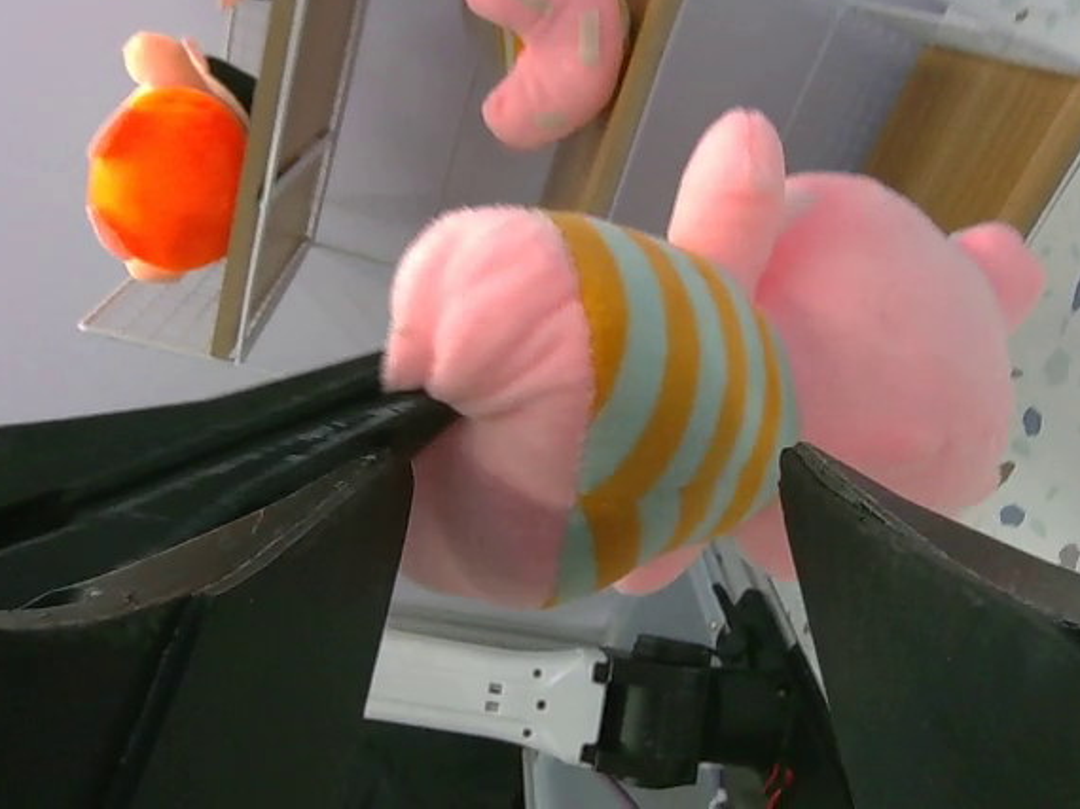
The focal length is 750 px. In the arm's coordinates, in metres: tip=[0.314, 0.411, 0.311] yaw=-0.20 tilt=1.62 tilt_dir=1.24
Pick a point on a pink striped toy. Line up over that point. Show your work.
Pink striped toy: pixel (622, 412)
Where the gripper would land: (591, 455)
Error right in the picture ≈ 0.011 m
Error up in the picture ≈ 0.003 m
Picture right, in the arm's axes = (cos(yaw), sin(yaw)) = (cos(-0.20), sin(-0.20)) = (0.980, -0.199)
Picture up, in the arm's axes = (-sin(yaw), cos(yaw)) = (0.199, 0.980)
Move = error right × picture right + error up × picture up = 0.011 × (0.980, -0.199) + 0.003 × (0.199, 0.980) = (0.011, 0.001) m
Goal = tip + move = (0.314, 0.411) + (0.011, 0.001) = (0.325, 0.412) m
Distance to move = √(0.011² + 0.001²) = 0.011 m
Lined up already (within 0.02 m)? 0.011 < 0.02, so yes
